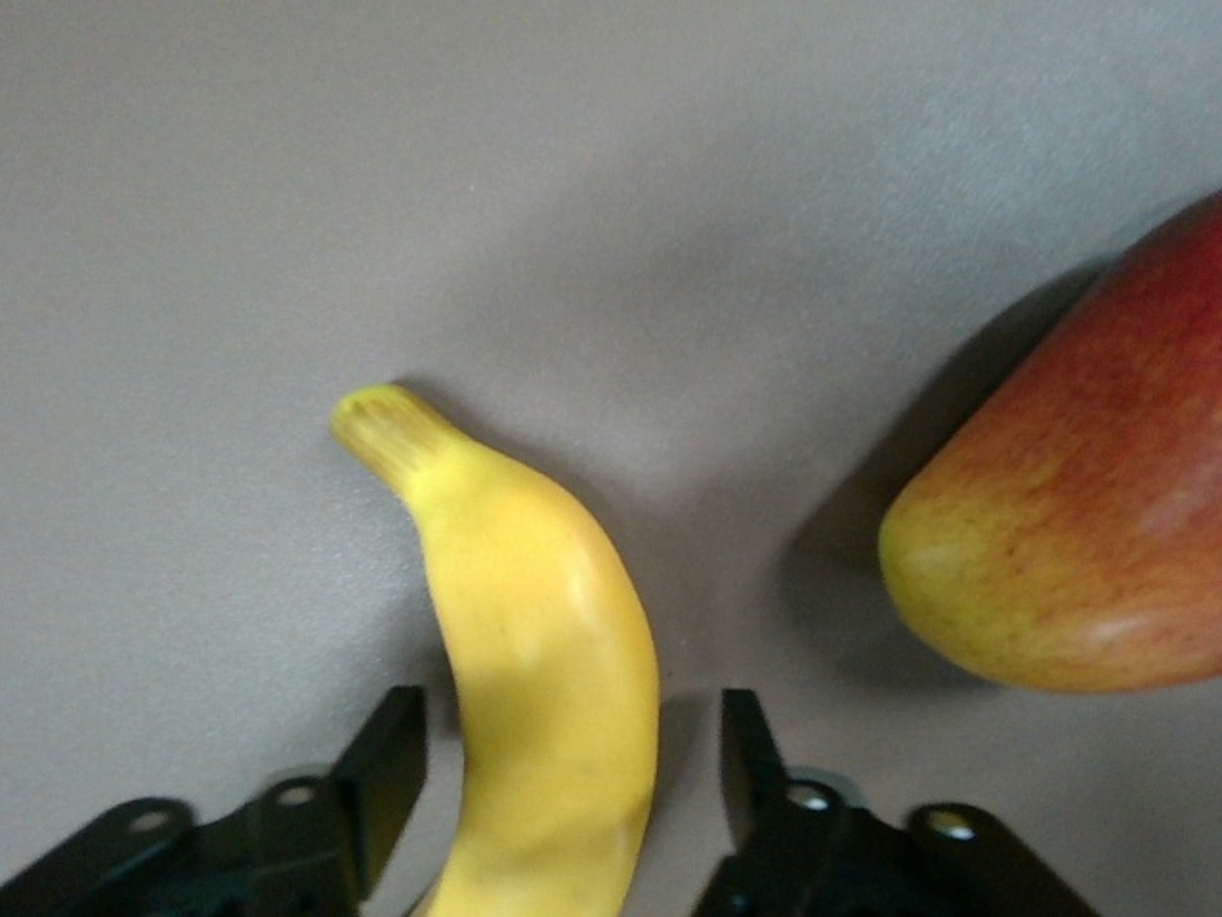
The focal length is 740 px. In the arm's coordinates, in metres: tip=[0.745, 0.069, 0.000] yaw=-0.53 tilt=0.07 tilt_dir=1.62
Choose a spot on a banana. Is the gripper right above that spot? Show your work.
Banana: pixel (539, 667)
Where the gripper would land: (570, 746)
Error right in the image ≈ -0.002 m
Error up in the image ≈ 0.028 m
Image right, in the arm's axes = (cos(yaw), sin(yaw)) = (cos(-0.53), sin(-0.53)) = (0.863, -0.506)
Image up, in the arm's axes = (-sin(yaw), cos(yaw)) = (0.506, 0.863)
Move = error right × image right + error up × image up = -0.002 × (0.863, -0.506) + 0.028 × (0.506, 0.863) = (0.012, 0.025) m
Target = tip + move = (0.745, 0.069) + (0.012, 0.025) = (0.757, 0.094) m
Distance to move = √(0.012² + 0.025²) = 0.028 m
Lined up (within 0.02 m)? 0.028 ≥ 0.02, so no
